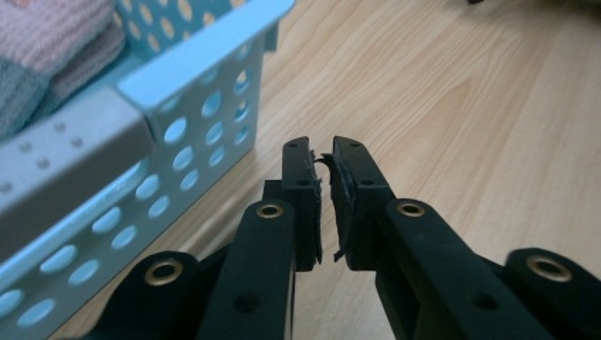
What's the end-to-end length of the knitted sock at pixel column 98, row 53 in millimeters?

Approximately 60 millimeters

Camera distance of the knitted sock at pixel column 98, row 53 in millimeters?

Approximately 162 millimeters

